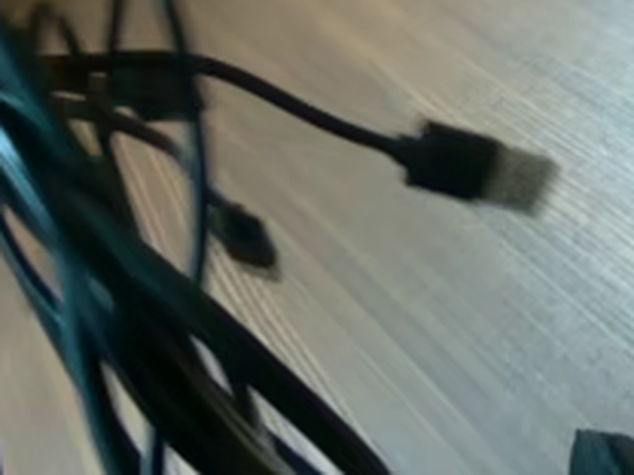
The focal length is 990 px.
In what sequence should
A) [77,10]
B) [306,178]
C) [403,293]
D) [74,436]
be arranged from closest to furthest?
[403,293], [306,178], [74,436], [77,10]

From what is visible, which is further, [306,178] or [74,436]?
[74,436]

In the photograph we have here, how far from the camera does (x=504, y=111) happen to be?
447 millimetres

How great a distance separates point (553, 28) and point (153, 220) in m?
0.28

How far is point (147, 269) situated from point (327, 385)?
36.4cm

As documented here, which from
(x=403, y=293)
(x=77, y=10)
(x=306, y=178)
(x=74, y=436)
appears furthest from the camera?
(x=77, y=10)

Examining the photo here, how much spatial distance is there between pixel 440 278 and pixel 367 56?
0.14 m

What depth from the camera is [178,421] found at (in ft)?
0.36

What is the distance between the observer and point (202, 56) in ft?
2.08

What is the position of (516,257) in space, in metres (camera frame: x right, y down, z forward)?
(0.083, 0.007, 0.418)

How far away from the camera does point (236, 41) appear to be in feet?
2.02

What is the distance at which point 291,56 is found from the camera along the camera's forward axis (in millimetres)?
570

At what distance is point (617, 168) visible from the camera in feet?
1.30

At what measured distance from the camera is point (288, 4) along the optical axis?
58.9cm

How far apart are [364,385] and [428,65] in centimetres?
16.0

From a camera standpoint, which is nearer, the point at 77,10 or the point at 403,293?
the point at 403,293

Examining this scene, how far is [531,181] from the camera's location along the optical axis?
42.4cm

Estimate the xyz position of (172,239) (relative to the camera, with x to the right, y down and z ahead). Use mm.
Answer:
(-86, 0, 587)

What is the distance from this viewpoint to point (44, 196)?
0.11 metres

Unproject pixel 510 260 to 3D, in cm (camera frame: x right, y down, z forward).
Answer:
(8.0, 0.8, 41.8)

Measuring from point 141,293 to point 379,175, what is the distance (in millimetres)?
386

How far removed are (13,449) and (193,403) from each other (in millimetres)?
557

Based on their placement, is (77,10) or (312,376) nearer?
(312,376)
